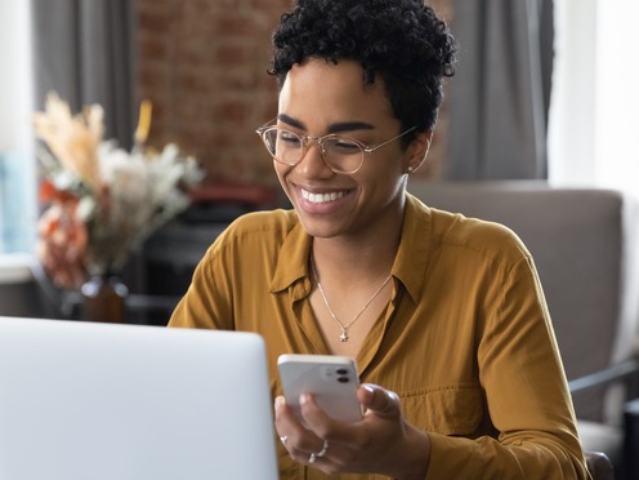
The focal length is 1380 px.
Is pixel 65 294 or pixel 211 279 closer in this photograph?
pixel 211 279

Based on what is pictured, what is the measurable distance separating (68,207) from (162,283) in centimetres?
58

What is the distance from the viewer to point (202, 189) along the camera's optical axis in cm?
463

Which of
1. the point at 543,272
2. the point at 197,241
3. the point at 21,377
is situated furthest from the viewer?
the point at 197,241

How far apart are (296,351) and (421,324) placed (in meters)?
0.19

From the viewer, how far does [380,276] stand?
2.00 m

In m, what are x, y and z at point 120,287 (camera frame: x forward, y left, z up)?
(4.18, 0.60, -0.14)

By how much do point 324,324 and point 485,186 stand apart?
204 centimetres

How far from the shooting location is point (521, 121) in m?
4.23

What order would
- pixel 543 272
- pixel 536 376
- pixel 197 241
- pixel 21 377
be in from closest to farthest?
pixel 21 377 → pixel 536 376 → pixel 543 272 → pixel 197 241

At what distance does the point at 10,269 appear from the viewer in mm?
4397

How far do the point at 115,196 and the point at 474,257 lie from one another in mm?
2309

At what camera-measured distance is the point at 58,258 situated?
412 centimetres

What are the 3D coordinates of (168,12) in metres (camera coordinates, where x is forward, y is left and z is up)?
(5.10, 0.56, 0.84)

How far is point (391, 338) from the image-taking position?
1945 millimetres

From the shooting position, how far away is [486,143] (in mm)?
4296

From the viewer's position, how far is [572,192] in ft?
12.5

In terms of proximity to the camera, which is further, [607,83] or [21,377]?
[607,83]

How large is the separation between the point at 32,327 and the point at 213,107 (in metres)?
3.68

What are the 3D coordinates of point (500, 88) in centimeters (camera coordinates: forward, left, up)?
(424, -56, 47)

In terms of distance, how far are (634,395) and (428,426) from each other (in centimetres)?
223

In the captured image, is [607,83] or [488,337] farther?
[607,83]

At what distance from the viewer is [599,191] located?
12.4 ft
